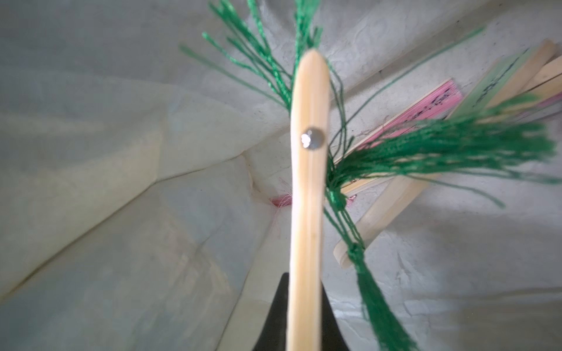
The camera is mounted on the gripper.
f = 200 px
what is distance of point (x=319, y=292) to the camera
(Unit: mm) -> That's 62 millimetres.
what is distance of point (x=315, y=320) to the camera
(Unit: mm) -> That's 60 millimetres.
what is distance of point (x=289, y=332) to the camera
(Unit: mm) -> That's 60 millimetres.
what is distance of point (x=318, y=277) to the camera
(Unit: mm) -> That's 62 millimetres.
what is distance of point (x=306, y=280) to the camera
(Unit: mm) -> That's 61 millimetres.
